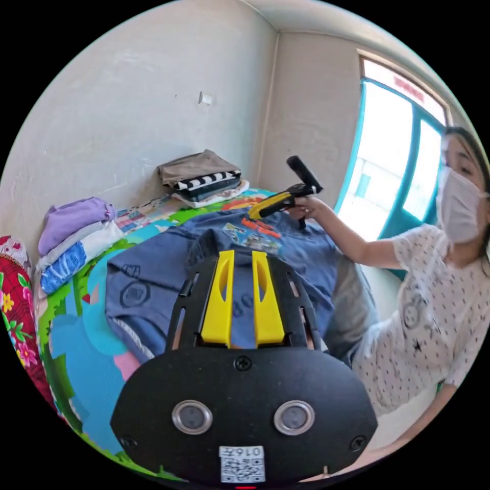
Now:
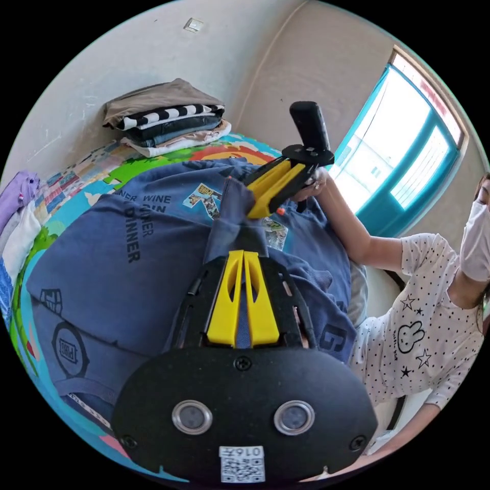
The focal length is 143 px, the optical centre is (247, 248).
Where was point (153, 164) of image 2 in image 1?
[198, 212]
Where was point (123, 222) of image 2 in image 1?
[185, 241]
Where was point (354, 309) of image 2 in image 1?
[359, 311]
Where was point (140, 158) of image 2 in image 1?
[189, 208]
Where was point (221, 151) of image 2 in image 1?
[242, 203]
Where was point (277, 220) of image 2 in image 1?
[274, 240]
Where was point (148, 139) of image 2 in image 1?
[194, 196]
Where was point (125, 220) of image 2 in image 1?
[186, 240]
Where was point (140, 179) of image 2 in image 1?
[192, 220]
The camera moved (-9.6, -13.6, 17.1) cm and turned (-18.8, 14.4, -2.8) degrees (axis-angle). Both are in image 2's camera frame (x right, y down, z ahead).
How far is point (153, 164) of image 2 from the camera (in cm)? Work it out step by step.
In image 1: (198, 212)
Lens distortion: too large to triangulate
Estimated depth ≈ 34.5 cm
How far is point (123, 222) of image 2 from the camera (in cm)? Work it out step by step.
In image 1: (185, 241)
Lens distortion: too large to triangulate
Estimated depth ≈ 19.7 cm
